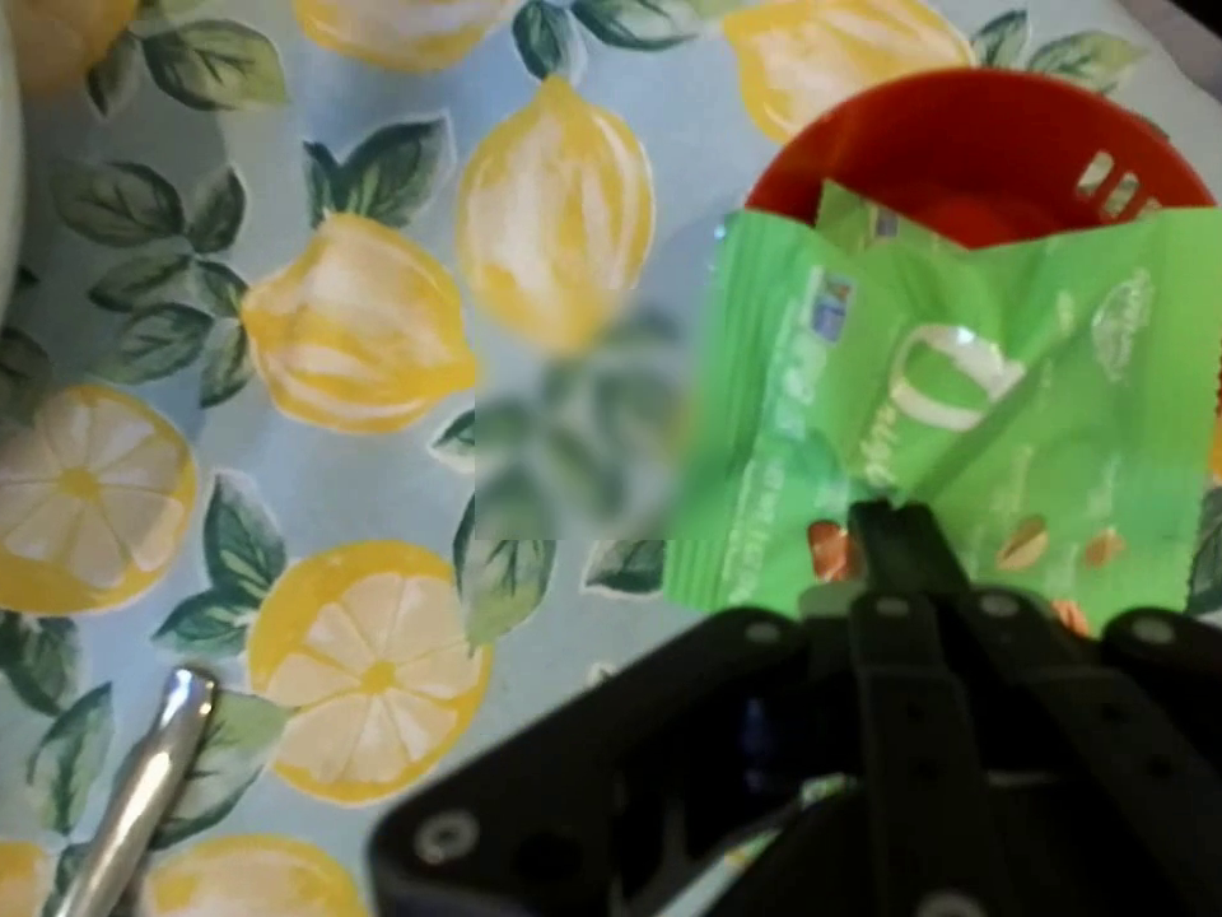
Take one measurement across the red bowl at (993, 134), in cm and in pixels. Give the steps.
Actual size ≈ 9.8 cm
Edges: (774, 157), (1183, 157)
Apparent size = 1183 - 774 = 409 px
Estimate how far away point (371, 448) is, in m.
0.299
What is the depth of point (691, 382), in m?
0.297
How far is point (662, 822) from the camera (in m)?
0.104
